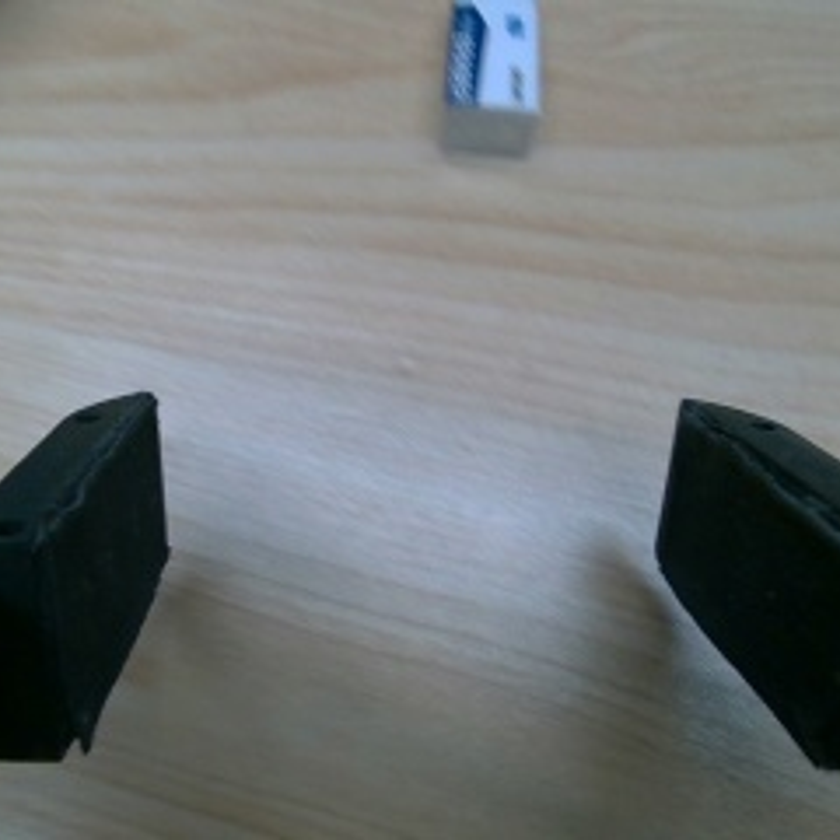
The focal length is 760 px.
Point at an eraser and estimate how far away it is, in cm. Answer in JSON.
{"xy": [495, 54], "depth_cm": 14.7}
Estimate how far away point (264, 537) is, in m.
0.11
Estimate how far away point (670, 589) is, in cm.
10.7
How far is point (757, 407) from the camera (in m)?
0.12
